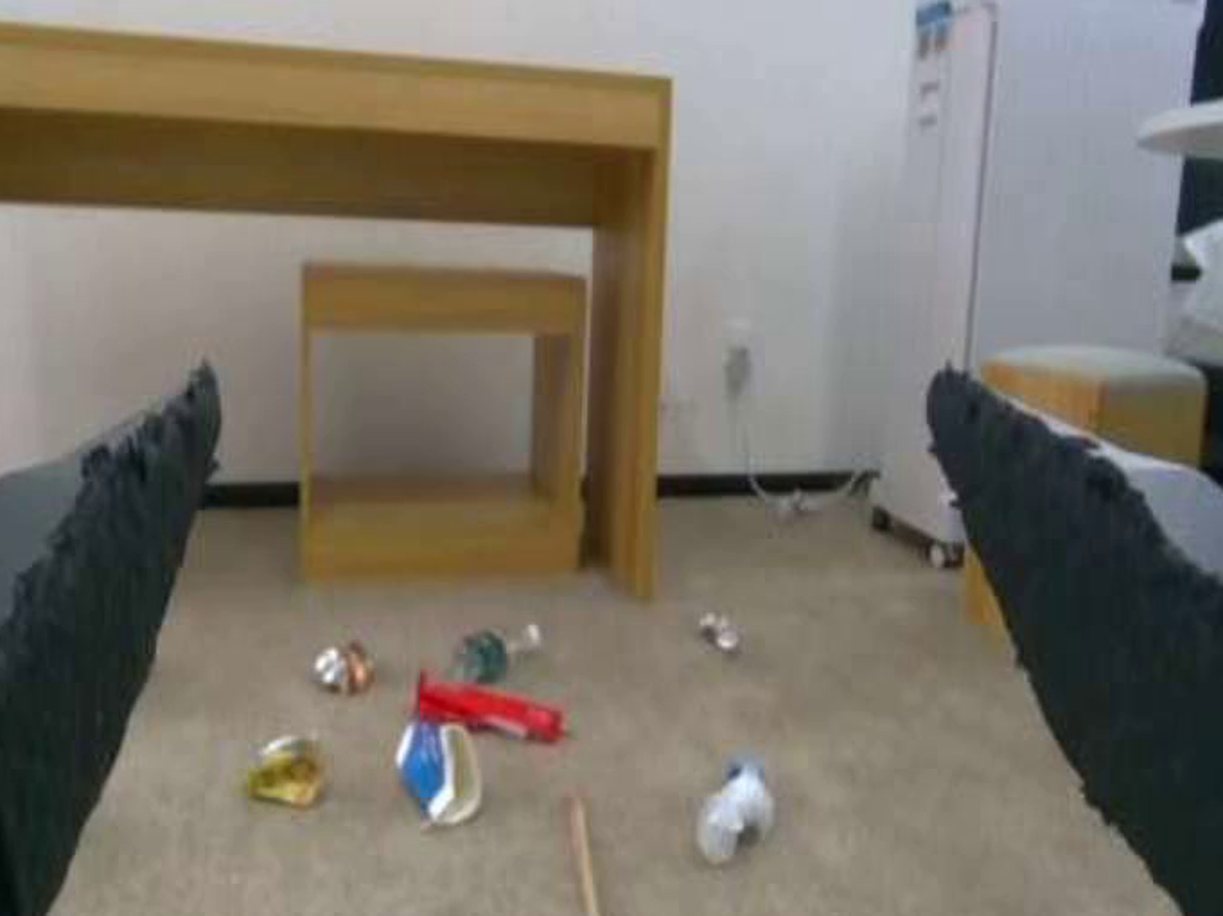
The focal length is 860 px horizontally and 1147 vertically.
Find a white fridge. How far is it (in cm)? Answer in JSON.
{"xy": [1037, 232], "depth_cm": 185.0}
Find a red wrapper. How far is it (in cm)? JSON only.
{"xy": [487, 706], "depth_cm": 122.0}
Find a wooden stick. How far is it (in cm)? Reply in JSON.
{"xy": [586, 871], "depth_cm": 94.3}
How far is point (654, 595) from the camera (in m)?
1.706
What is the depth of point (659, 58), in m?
2.228
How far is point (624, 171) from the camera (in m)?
1.745
